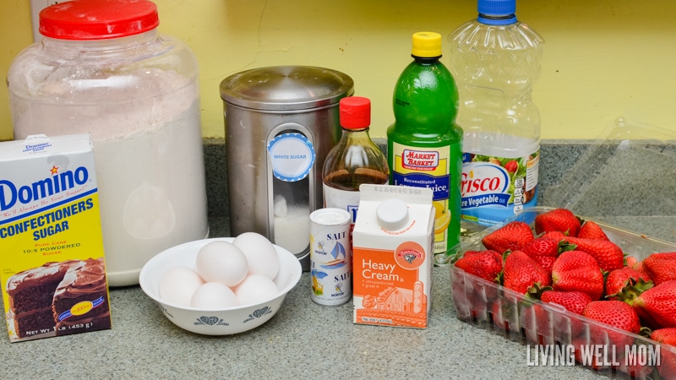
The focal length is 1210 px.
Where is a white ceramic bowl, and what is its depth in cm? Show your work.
Pixel: (216, 315)
Endpoints: (140, 285), (282, 298)
Size in pixels = sqrt((282 - 140)^2 + (298 - 285)^2) = 143 px
Real size ≈ 13.8 cm
Distance from the camera = focal length * real size / size in pixels = 1210 * 13.8 / 143 = 116.8 cm
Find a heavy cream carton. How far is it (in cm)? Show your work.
Pixel: (393, 256)
Endpoints: (391, 325), (395, 187)
Size in pixels = sqrt((395 - 391)^2 + (325 - 187)^2) = 138 px
Real size ≈ 13.4 cm
Distance from the camera = focal length * real size / size in pixels = 1210 * 13.4 / 138 = 117.5 cm
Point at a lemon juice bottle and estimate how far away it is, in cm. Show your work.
Pixel: (429, 138)
Endpoints: (417, 34), (443, 263)
Size in pixels = sqrt((443 - 417)^2 + (263 - 34)^2) = 230 px
Real size ≈ 23.8 cm
Distance from the camera = focal length * real size / size in pixels = 1210 * 23.8 / 230 = 125.2 cm
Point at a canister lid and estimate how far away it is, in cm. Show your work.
Pixel: (286, 88)
Endpoints: (220, 89), (352, 86)
Size in pixels = sqrt((352 - 220)^2 + (89 - 86)^2) = 132 px
Real size ≈ 13.7 cm
Distance from the camera = focal length * real size / size in pixels = 1210 * 13.7 / 132 = 125.6 cm
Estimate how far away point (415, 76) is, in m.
1.23
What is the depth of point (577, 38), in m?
1.36
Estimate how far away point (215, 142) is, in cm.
139.7
